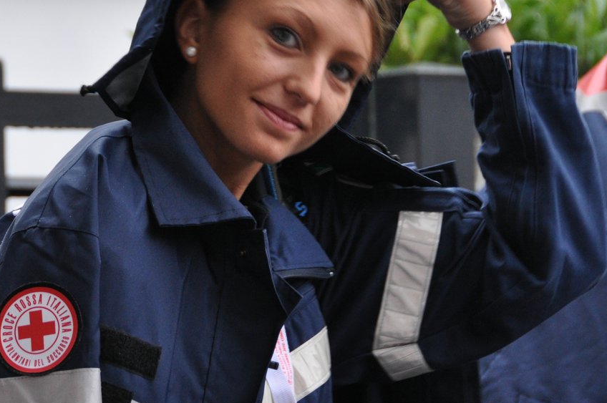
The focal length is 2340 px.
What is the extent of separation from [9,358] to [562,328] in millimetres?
2510

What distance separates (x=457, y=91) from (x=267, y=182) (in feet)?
8.92

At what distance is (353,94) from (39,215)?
1288 mm

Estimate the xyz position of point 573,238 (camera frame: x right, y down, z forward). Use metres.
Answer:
(0.48, 0.07, 4.21)

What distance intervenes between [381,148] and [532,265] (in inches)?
16.6

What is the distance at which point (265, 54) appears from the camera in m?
3.74

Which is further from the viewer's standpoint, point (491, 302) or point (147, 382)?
point (491, 302)

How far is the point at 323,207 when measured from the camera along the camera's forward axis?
14.5 feet

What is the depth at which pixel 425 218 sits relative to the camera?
169 inches

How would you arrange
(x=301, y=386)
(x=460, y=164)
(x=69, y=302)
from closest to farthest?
(x=69, y=302), (x=301, y=386), (x=460, y=164)

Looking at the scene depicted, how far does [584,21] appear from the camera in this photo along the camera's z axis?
743 centimetres

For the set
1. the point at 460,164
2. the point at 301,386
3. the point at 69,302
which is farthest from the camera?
the point at 460,164

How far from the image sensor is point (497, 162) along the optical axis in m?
4.21

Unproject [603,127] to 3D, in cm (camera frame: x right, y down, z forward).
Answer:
(75, -19, 587)

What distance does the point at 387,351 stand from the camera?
167 inches

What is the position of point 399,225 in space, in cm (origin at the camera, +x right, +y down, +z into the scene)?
(18, 4, 432)

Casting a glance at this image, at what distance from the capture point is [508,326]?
4.23 meters

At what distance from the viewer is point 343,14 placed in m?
3.79

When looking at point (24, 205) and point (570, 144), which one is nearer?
point (24, 205)

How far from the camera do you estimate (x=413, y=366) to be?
424 centimetres

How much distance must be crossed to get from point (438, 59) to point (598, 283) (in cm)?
209

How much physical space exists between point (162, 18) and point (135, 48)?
65 millimetres

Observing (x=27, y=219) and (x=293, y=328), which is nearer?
(x=27, y=219)
